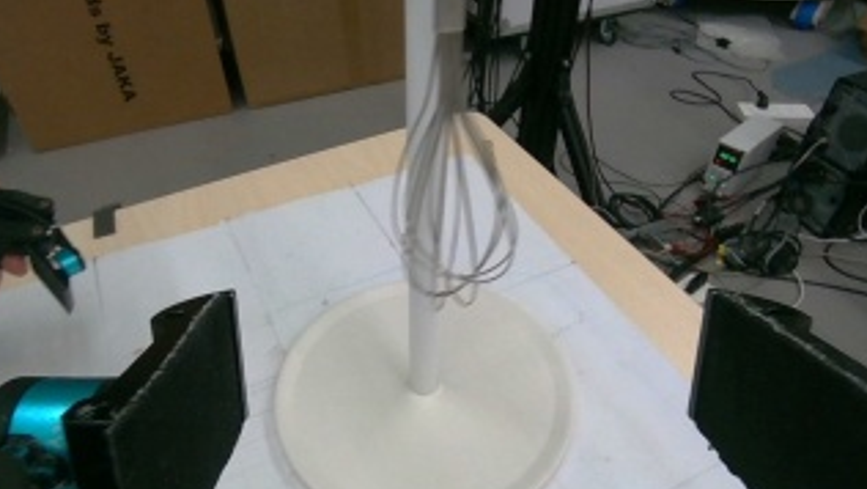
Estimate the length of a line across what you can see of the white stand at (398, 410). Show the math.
Physical size ≈ 19.8 cm
Edge pixels: (278, 410), (572, 410)
Size in the image = 572 − 278 = 294 px
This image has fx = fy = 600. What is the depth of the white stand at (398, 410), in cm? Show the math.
Depth = focal length × physical size / size in the image = 600 × 19.8 / 294 = 40.4 cm
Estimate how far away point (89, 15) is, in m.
1.59
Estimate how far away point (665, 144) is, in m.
1.80
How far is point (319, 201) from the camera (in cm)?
58.6
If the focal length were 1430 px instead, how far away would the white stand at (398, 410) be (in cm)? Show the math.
Depth = focal length × physical size / size in the image = 1430 × 19.8 / 294 = 96.3 cm
